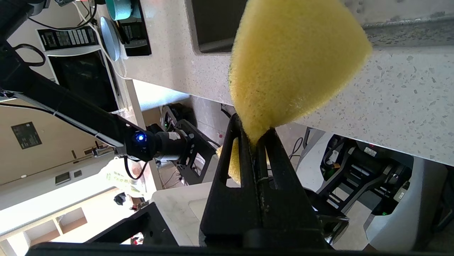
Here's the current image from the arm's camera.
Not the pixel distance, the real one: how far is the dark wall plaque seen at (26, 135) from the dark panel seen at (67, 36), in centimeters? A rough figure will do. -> Around 234 cm.
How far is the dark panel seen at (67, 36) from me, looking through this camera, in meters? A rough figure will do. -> Around 1.14 m.
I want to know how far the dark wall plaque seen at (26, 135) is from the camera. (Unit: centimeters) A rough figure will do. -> Around 273 cm.
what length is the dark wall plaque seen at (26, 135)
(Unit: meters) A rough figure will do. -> Around 0.30 m.
